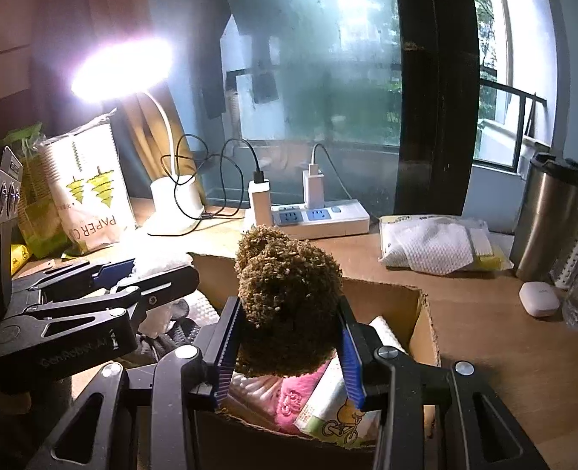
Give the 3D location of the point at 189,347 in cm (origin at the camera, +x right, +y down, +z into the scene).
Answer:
(-3.4, 3.9, 7.9)

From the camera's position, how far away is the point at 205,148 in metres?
0.47

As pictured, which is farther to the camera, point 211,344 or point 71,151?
point 71,151

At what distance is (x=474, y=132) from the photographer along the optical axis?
0.34 meters

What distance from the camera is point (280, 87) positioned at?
0.46 meters

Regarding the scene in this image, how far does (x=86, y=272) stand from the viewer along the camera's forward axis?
0.14 m

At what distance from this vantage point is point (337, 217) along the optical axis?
0.39 meters

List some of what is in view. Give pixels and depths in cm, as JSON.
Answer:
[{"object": "brown plush toy", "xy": [286, 295], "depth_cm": 10.4}, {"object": "tabletop", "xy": [483, 316], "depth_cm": 22.4}, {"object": "tissue pack", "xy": [334, 414], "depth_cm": 12.6}]

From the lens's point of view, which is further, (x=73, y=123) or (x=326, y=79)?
(x=326, y=79)

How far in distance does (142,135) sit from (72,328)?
46.7cm

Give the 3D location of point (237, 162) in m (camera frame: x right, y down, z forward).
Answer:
(-0.097, -0.138, 0.478)

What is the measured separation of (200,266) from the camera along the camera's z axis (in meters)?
0.26

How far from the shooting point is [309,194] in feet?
1.33

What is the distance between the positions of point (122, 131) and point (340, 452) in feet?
1.91

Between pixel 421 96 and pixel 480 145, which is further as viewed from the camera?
pixel 480 145

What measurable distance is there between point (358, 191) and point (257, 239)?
454mm

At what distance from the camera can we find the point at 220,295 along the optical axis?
259 millimetres

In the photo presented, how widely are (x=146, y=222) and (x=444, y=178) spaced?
0.56 meters
